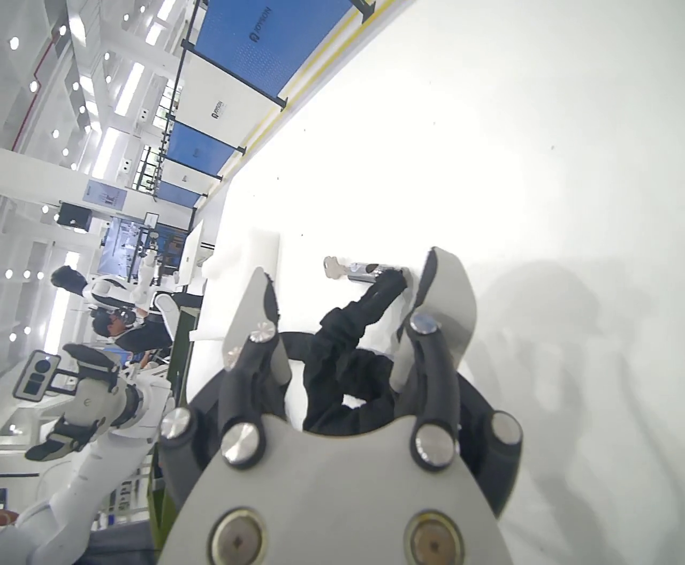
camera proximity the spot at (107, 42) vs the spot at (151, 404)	spot at (151, 404)
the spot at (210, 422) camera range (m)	0.070
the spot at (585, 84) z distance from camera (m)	0.124
